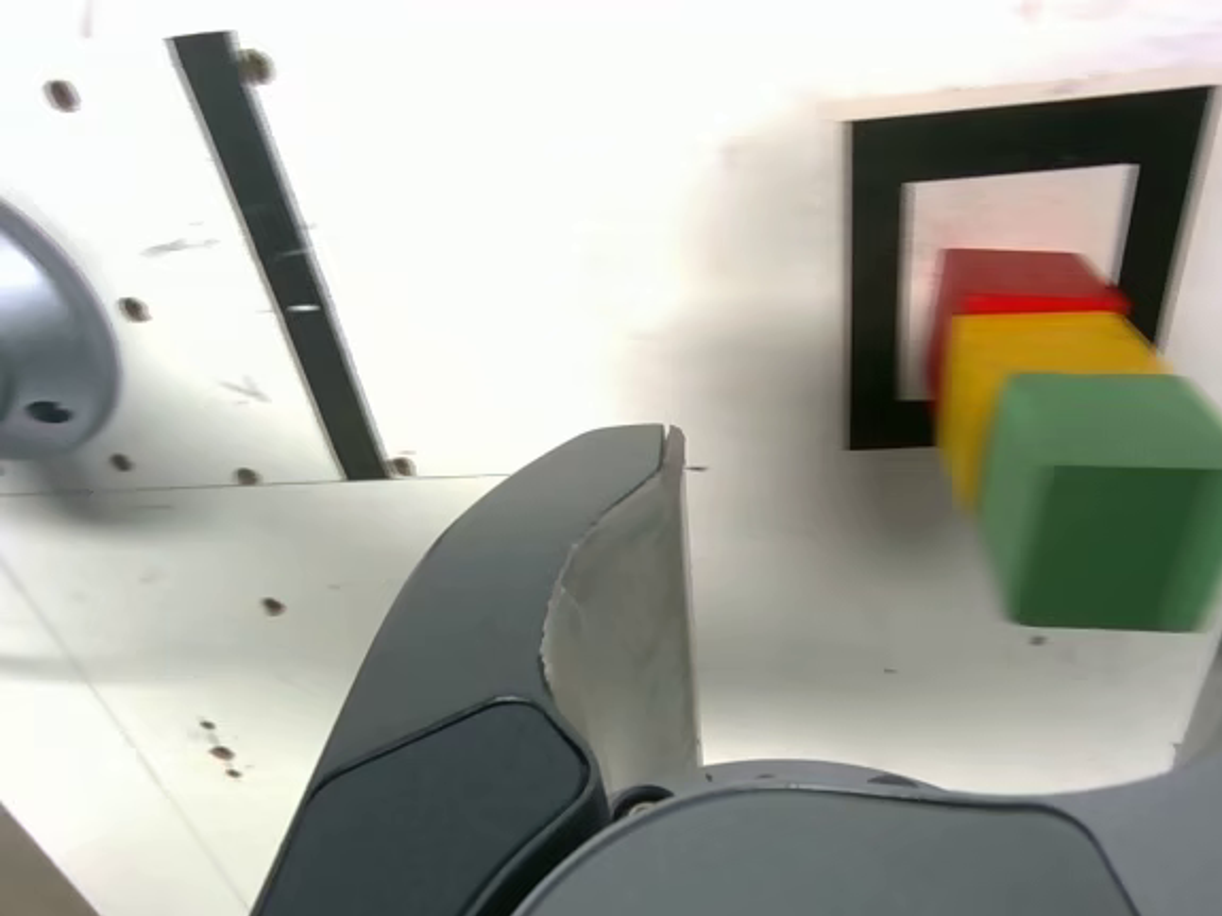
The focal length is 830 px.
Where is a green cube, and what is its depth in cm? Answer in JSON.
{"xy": [1121, 487], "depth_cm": 15.6}
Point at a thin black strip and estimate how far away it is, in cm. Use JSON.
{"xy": [251, 175], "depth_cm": 25.5}
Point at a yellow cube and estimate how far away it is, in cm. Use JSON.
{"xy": [989, 349], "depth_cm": 20.0}
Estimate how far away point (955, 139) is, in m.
0.232
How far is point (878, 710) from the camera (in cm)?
36.0
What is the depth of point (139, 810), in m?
0.460
